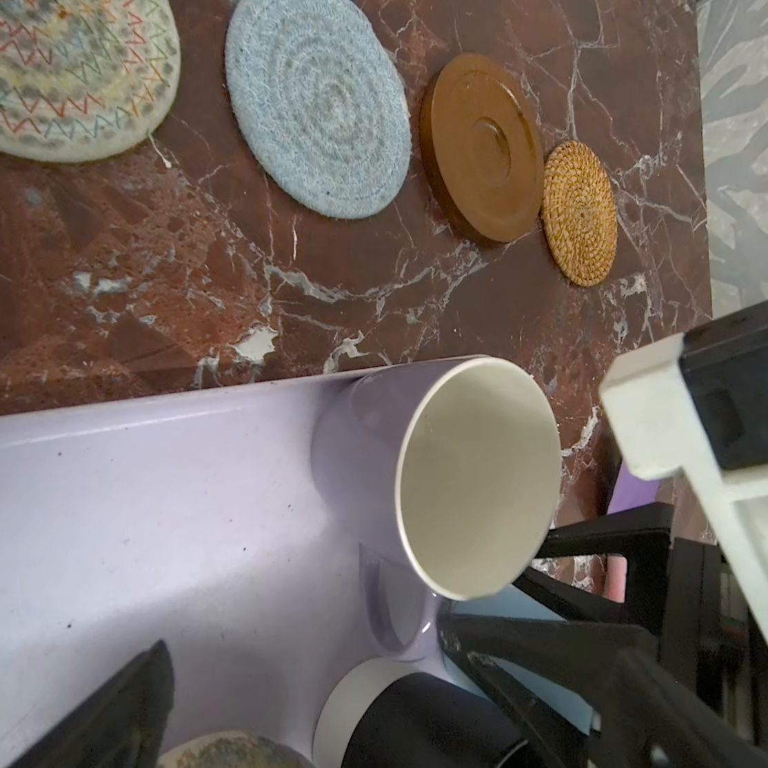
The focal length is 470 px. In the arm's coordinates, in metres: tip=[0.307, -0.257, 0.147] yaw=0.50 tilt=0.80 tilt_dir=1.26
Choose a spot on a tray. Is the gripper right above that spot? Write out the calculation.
Tray: pixel (72, 546)
Going straight down, the gripper lands at: (198, 553)
Offset right in the picture ≈ -0.045 m
Offset up in the picture ≈ 0.009 m
Picture right, in the arm's axes = (cos(yaw), sin(yaw)) = (cos(0.50), sin(0.50)) = (0.878, 0.479)
Picture up, in the arm's axes = (-sin(yaw), cos(yaw)) = (-0.479, 0.878)
Move = offset right * picture right + offset up * picture up = -0.045 * (0.878, 0.479) + 0.009 * (-0.479, 0.878) = (-0.044, -0.014) m
Target = tip + move = (0.307, -0.257) + (-0.044, -0.014) = (0.263, -0.271) m
Length of the move = sqrt((-0.044)^2 + (-0.014)^2) = 0.046 m
Lined up (within 0.02 m)? 0.046 >= 0.02, so no
